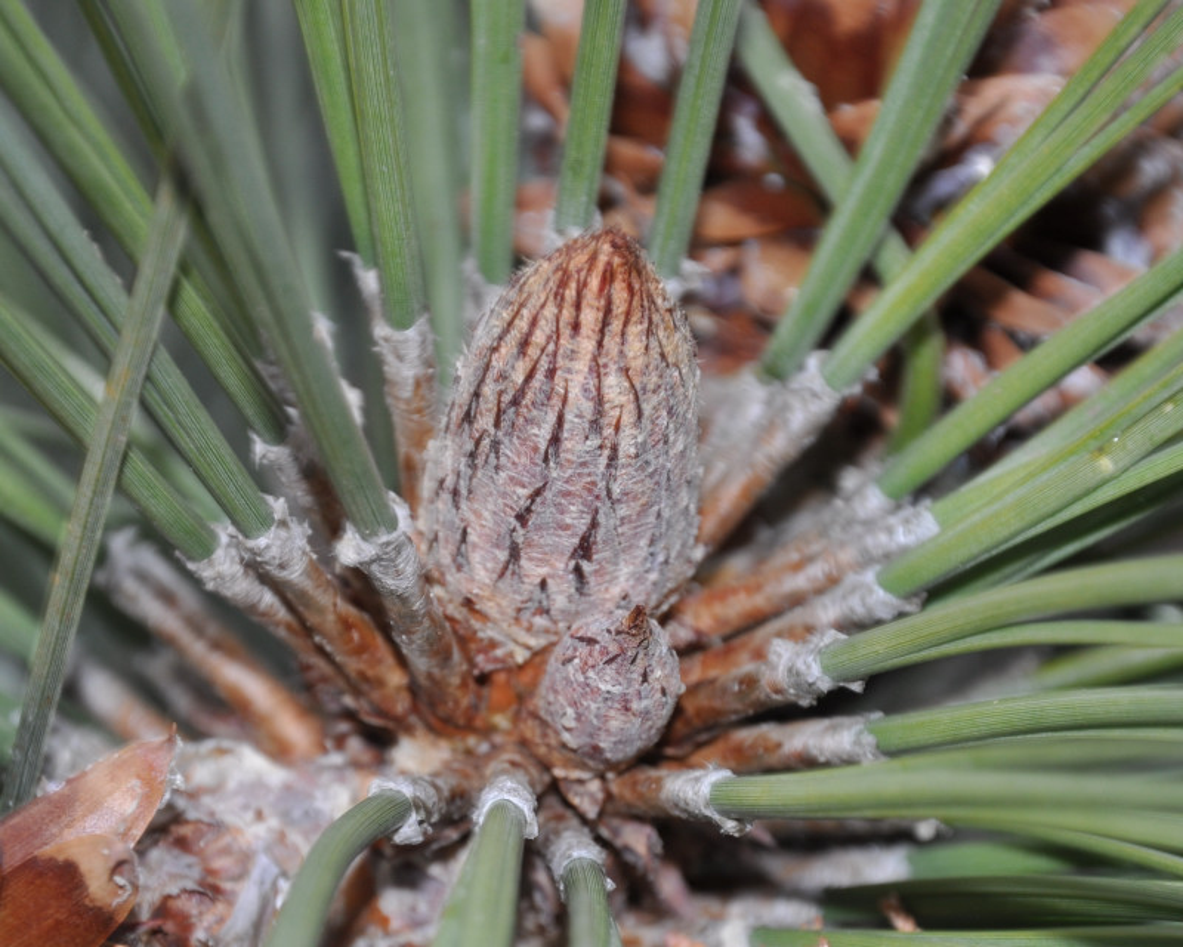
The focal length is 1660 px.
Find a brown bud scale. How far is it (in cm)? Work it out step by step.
Location: (565, 455)
Endpoints: (515, 662), (618, 233)
Apparent size = sqrt((618 - 515)**2 + (662 - 233)**2) = 441 px
Real size ~ 1.5 cm
Distance from the camera = focal length * real size / apparent size = 1660 * 1.5 / 441 = 5.6 cm
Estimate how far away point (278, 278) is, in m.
0.04
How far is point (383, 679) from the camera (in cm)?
6.0
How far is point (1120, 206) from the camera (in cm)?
6.2
